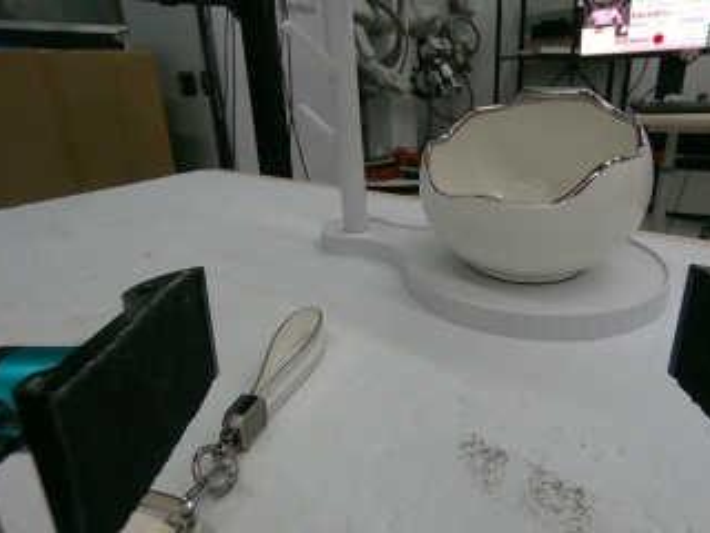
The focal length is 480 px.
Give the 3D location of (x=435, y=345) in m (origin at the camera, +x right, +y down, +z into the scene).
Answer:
(0.043, 0.041, 0.249)

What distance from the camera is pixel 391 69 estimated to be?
9.333 feet

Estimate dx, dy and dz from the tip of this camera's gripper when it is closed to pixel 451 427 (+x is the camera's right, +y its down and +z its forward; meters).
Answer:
(0.022, 0.058, 0.079)

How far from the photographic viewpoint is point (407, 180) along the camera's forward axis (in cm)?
296.4

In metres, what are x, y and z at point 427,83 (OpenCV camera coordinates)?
(0.471, -1.186, 3.093)

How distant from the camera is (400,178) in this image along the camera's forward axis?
2986 mm

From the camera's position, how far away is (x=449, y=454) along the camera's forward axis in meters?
0.178

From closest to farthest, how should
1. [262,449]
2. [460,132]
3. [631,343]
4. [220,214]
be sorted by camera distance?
[262,449] → [631,343] → [460,132] → [220,214]

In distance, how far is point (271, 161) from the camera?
131.5 centimetres

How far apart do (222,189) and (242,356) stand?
435mm

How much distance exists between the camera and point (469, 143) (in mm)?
325

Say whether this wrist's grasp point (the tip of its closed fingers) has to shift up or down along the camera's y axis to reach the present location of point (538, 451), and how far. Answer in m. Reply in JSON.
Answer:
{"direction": "down", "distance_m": 0.062}

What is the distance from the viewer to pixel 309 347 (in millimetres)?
237

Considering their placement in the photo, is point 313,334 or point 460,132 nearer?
point 313,334

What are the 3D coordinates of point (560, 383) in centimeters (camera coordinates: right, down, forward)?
(9.3, 5.3, 21.1)

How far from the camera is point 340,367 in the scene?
0.236m

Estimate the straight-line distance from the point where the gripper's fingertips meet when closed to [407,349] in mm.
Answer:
141

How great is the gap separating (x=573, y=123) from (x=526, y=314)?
0.136m

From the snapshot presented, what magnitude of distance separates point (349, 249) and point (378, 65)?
2.639 m

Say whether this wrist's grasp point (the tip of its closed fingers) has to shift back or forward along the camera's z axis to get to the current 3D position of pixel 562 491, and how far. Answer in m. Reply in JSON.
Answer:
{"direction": "forward", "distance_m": 0.045}

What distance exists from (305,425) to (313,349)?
0.050 meters

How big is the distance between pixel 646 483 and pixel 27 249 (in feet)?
1.609

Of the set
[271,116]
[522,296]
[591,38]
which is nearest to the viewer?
[522,296]

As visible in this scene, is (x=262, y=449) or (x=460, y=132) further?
(x=460, y=132)

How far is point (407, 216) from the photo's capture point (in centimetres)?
44.6

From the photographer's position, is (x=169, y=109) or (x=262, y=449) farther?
(x=169, y=109)

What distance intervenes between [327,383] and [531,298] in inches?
4.76
